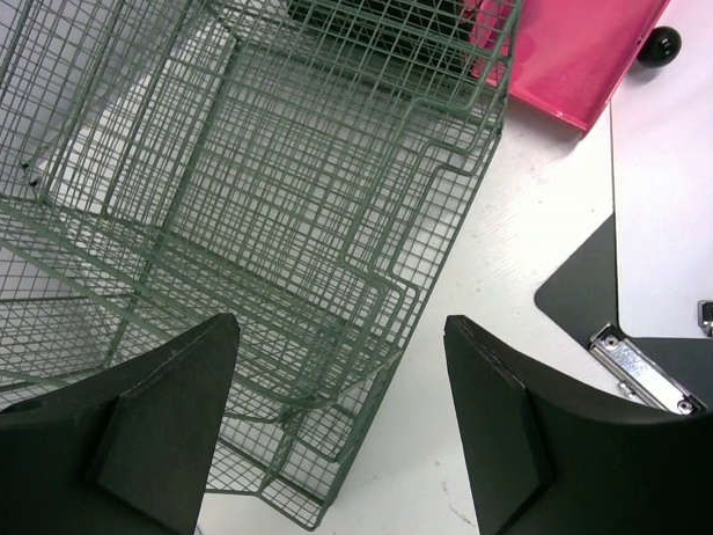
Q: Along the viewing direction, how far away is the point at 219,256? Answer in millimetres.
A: 478 millimetres
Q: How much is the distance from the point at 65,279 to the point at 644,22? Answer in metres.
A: 0.473 metres
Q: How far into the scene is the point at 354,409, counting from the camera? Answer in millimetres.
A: 432 millimetres
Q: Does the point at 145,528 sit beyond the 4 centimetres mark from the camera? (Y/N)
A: Y
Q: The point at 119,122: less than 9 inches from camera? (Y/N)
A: N
